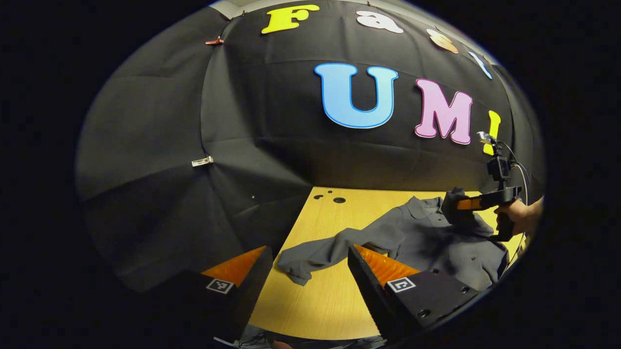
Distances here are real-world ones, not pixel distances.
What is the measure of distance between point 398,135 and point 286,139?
470mm

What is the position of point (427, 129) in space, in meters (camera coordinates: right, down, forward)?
(0.506, -0.227, 0.517)

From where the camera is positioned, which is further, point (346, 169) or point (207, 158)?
point (346, 169)

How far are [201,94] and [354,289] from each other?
0.835 meters

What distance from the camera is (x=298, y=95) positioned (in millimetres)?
534

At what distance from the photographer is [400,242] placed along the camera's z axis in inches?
14.19

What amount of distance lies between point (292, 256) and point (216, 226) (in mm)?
377

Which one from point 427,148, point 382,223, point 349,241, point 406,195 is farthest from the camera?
point 406,195

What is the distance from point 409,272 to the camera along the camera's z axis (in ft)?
0.235

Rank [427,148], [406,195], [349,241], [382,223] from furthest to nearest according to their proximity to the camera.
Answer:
[406,195]
[427,148]
[382,223]
[349,241]

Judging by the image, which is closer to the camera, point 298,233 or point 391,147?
point 298,233

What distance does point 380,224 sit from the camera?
0.466m

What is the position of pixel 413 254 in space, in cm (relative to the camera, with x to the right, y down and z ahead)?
(27.4, 23.8, 29.9)

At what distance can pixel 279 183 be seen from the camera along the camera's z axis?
715 mm

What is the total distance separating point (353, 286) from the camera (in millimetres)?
238

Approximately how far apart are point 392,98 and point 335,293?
0.721 m

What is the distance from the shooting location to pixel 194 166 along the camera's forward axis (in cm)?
45.9

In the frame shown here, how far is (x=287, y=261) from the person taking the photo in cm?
31.8

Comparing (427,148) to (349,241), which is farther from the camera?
(427,148)

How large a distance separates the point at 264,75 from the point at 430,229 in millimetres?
898

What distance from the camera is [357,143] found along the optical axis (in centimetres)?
61.8

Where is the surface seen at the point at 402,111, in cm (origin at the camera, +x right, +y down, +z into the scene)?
(37.0, -29.4, 51.1)

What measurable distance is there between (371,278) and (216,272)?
106 millimetres
